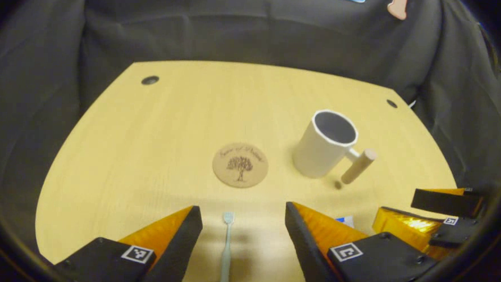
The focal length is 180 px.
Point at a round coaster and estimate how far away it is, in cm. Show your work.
Pixel: (239, 160)
Edges: (212, 165), (267, 165)
Apparent size = 267 − 212 = 55 px
Real size ≈ 9.4 cm
Depth = focal length × real size / apparent size = 180 × 9.4 / 55 = 30.8 cm
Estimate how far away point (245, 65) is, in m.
0.615
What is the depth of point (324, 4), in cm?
48.1
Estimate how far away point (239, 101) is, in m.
0.442
